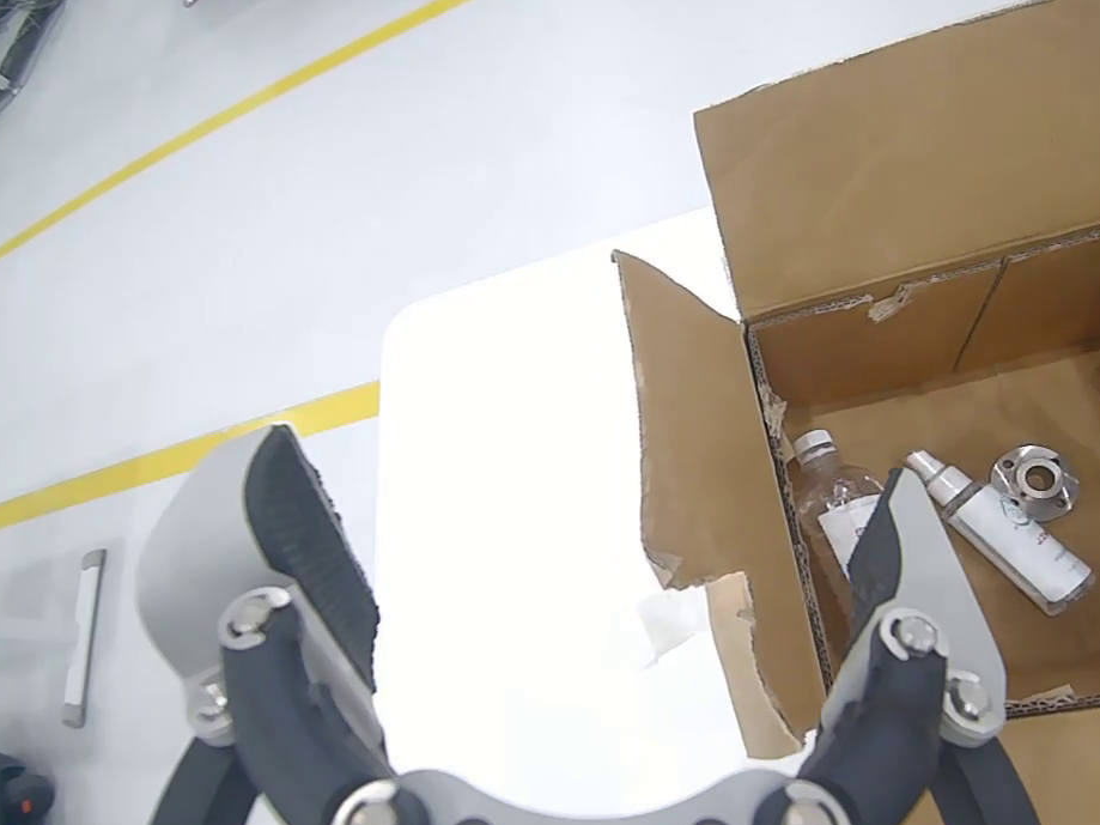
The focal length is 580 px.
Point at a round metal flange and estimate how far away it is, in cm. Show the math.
Location: (1032, 477)
Opposite edges: (1007, 453), (1070, 509)
Span in the image = sqrt((1070 - 1007)**2 + (509 - 453)**2) = 84 px
Real span ~ 5.7 cm
Depth = focal length * real span / span in the image = 580 * 5.7 / 84 = 39.4 cm
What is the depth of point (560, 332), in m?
0.594
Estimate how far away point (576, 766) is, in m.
0.461
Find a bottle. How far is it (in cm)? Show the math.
Location: (1047, 572)
Opposite edges: (975, 547), (1015, 502)
Span in the image = sqrt((1015 - 975)**2 + (547 - 502)**2) = 60 px
Real span ~ 4.0 cm
Depth = focal length * real span / span in the image = 580 * 4.0 / 60 = 38.7 cm
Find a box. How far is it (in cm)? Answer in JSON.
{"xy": [936, 217], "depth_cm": 31.5}
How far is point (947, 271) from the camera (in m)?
0.330
